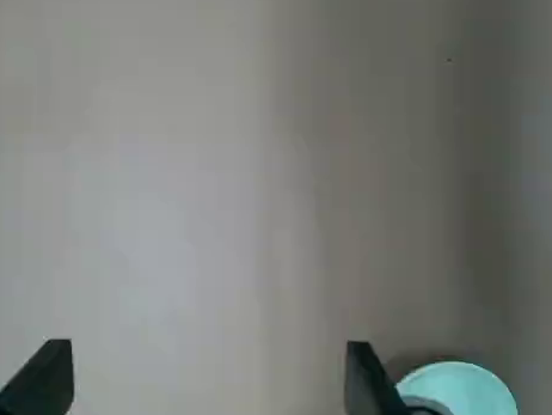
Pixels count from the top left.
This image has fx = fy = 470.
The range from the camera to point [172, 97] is 59.0 centimetres.
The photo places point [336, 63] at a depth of 60.1 centimetres.
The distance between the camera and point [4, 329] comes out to 62.5 centimetres.
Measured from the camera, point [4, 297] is 61.7 centimetres away.
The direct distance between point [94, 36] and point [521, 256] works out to 64.4 centimetres.
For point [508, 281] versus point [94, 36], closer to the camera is point [94, 36].
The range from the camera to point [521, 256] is 66.9 centimetres.
